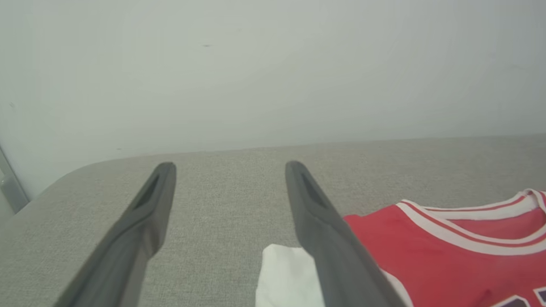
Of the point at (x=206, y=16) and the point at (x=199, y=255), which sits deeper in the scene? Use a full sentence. For the point at (x=206, y=16) versus the point at (x=199, y=255), the deeper object is the point at (x=206, y=16).
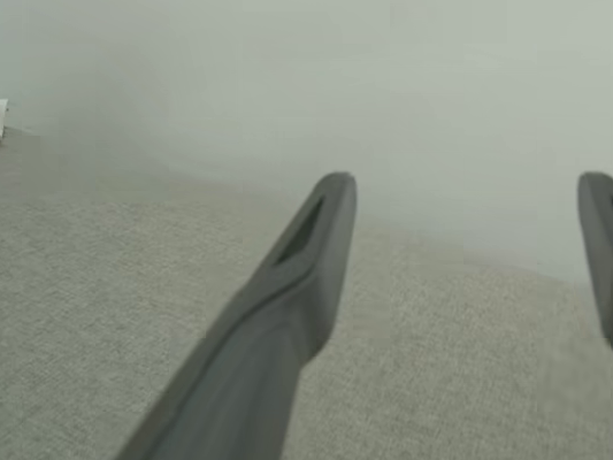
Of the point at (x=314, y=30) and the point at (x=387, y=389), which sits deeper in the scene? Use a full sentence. For the point at (x=314, y=30) versus the point at (x=387, y=389), the deeper object is the point at (x=314, y=30).
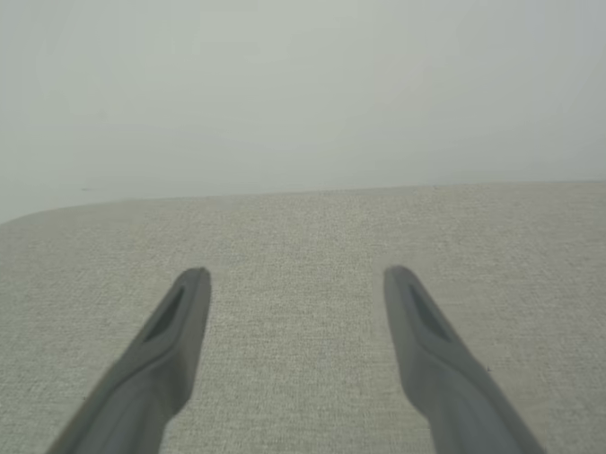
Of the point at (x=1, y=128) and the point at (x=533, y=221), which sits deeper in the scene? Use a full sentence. For the point at (x=1, y=128) versus the point at (x=533, y=221), the deeper object is the point at (x=1, y=128).
